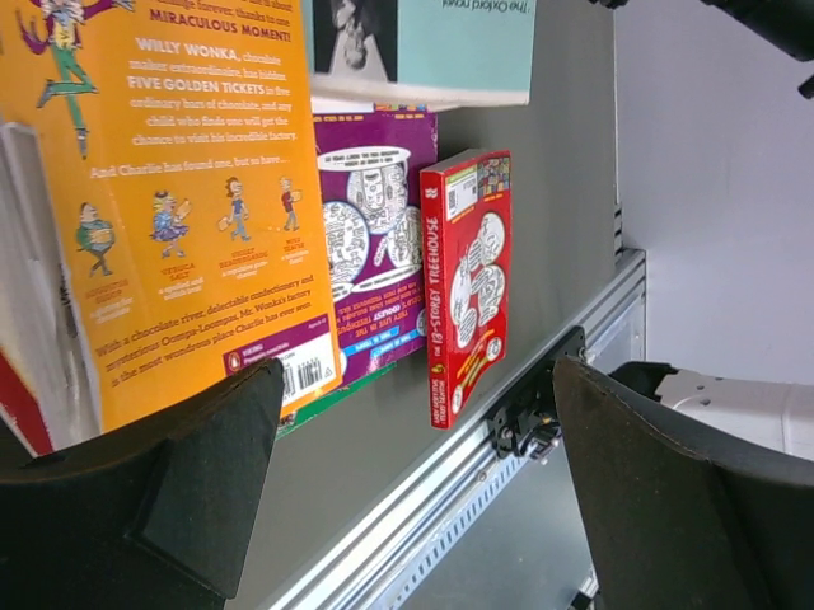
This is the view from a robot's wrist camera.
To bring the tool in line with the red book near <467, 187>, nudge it right.
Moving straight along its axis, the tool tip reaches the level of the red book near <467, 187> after 22 centimeters.
